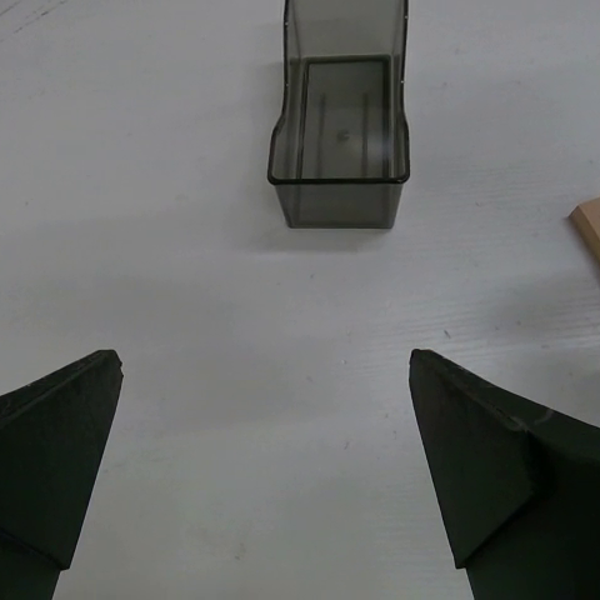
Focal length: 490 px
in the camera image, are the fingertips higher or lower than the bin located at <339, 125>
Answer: The fingertips are lower in the camera image.
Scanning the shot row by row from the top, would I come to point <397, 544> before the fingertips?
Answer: No.
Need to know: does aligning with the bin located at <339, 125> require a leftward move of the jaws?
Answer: no
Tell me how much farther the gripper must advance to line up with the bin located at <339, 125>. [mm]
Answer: Roughly 249 mm ahead of the tips.
